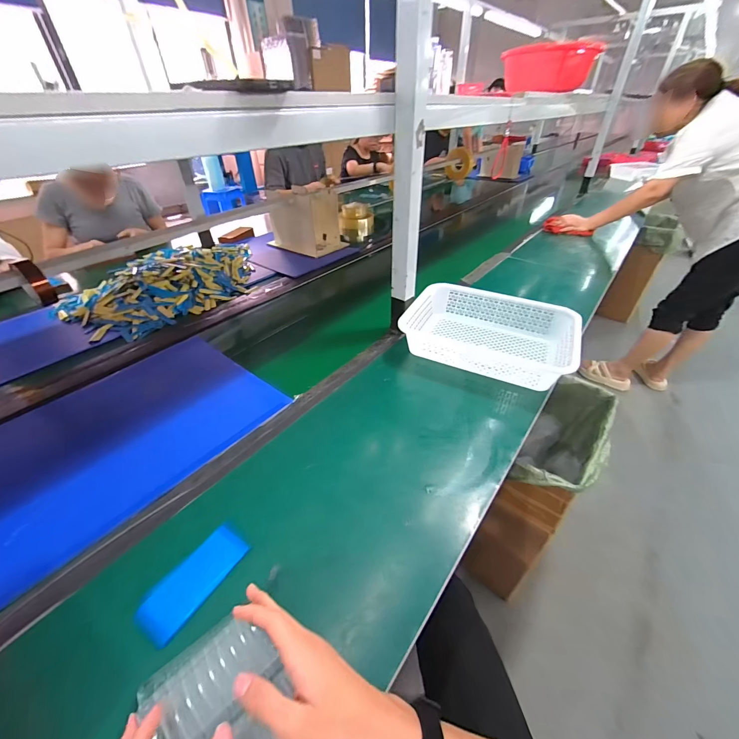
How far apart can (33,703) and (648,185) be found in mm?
2033

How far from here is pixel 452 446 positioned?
569 mm

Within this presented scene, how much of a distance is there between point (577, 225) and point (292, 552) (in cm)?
172.8

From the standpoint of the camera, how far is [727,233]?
4.374 feet

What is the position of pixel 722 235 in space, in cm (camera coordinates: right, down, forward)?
(144.5, -55.0, 134.8)

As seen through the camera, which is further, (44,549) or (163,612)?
(44,549)

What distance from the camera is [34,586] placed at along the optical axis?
394 millimetres

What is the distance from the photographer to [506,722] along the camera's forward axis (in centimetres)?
47.2

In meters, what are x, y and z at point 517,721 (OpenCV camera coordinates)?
(0.215, 0.511, 0.478)

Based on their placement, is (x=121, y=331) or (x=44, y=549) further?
(x=121, y=331)

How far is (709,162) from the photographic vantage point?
1191 mm

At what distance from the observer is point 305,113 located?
0.456 metres

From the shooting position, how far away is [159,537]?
17.36 inches

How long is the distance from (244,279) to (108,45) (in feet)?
2.247

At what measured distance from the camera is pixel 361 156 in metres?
2.461

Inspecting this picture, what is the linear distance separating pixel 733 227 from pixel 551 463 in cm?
124.9

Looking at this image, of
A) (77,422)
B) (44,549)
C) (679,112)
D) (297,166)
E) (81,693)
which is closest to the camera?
(81,693)

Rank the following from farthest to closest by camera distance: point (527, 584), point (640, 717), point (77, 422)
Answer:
point (527, 584) > point (640, 717) > point (77, 422)

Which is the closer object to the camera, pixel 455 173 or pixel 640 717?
pixel 640 717

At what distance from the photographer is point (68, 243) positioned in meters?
1.322

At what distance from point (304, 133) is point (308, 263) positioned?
0.755 m

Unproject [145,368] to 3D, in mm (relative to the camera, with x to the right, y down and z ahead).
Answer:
(-482, -2, 711)

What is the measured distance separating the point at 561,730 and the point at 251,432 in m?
0.984
